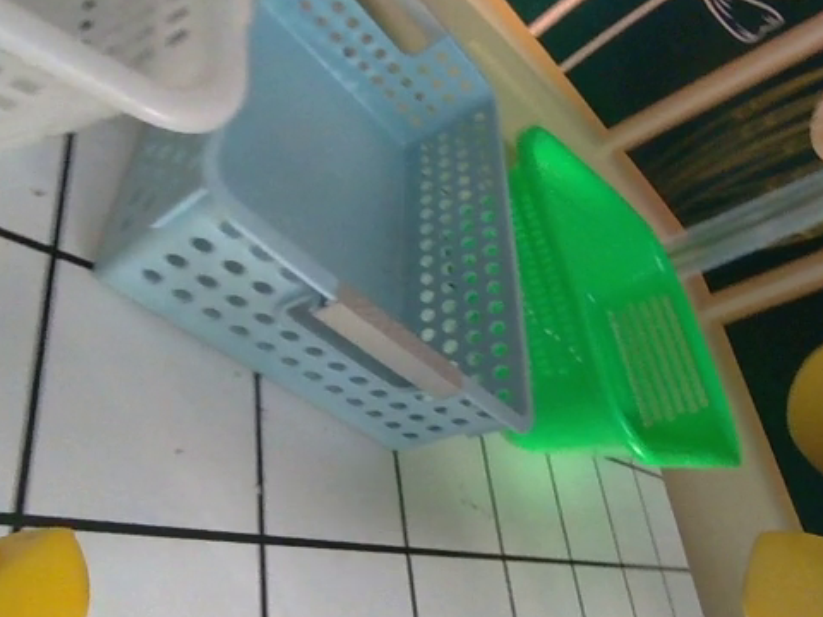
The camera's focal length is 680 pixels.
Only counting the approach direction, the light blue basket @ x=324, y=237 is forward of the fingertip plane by 308 mm.
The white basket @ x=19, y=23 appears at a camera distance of 149 mm.
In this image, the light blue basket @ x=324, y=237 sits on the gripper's left.
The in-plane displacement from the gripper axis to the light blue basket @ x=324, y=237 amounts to 49 mm to the left and 63 mm down.
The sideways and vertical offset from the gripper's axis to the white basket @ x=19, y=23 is 87 mm to the left and 65 mm up.
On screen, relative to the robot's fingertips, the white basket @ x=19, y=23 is higher.
